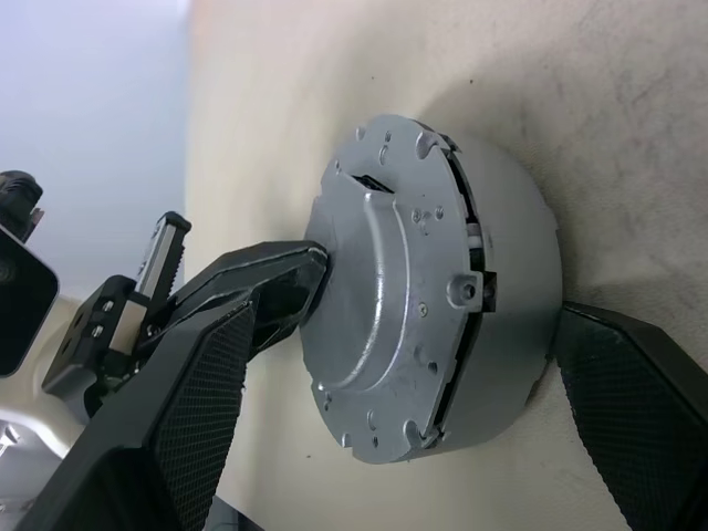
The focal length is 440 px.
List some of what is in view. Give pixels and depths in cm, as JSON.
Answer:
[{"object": "motor housing", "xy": [505, 277], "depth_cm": 8.3}]

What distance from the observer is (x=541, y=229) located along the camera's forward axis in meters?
0.09

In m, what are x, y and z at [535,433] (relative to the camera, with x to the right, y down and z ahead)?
(0.044, 0.040, 0.105)

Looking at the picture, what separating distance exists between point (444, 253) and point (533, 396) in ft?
0.16

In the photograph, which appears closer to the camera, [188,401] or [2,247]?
[188,401]

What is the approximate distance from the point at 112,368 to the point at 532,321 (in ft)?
0.40

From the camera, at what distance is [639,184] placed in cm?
8.9

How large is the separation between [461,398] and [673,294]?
47 millimetres

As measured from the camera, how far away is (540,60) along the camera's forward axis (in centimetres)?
10.8

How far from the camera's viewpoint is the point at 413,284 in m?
0.10

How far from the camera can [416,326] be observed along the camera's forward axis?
9.7cm

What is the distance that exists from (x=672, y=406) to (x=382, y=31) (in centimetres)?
16.6

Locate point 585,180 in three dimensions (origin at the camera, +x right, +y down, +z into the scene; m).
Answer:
(0.053, -0.020, 0.099)

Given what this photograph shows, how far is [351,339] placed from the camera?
0.374 ft

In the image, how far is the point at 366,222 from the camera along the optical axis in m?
0.11

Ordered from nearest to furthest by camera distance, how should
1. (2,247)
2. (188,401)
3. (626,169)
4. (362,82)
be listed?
(188,401) < (626,169) < (2,247) < (362,82)

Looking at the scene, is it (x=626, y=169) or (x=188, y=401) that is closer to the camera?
(x=188, y=401)

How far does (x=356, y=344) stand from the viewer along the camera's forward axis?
0.362ft
